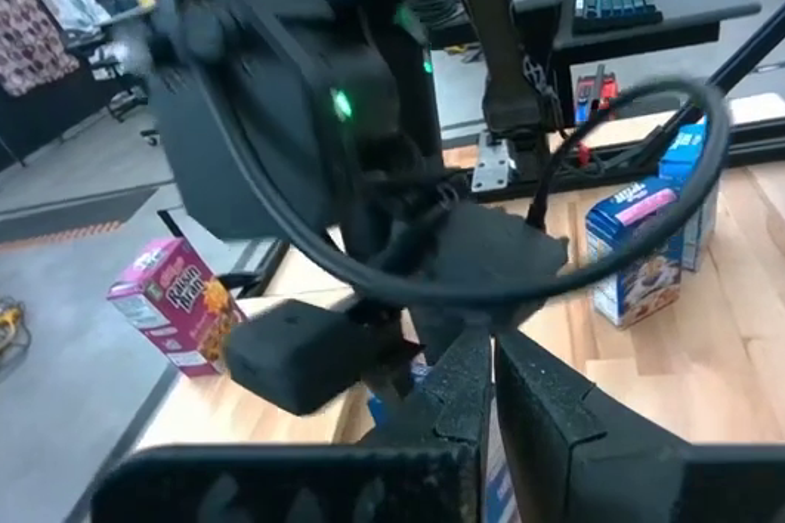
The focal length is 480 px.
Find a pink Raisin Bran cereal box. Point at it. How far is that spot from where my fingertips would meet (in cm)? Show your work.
Where the fingertips would meet: pixel (492, 345), depth ≈ 11.0 cm
Pink Raisin Bran cereal box: pixel (169, 294), depth ≈ 42.4 cm
Ahead = object depth - fingertip depth = 42.4 - 11.0 = 31.4 cm
Right of the fingertips ≈ -25.8 cm
Down from the fingertips ≈ 1.1 cm
Distance = √(ahead² + right² + down²) = √(31.4² + (-25.8)² + 1.1²) = 40.7 cm
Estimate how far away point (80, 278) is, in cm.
263.0
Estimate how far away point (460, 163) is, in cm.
76.1
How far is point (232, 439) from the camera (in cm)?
40.7
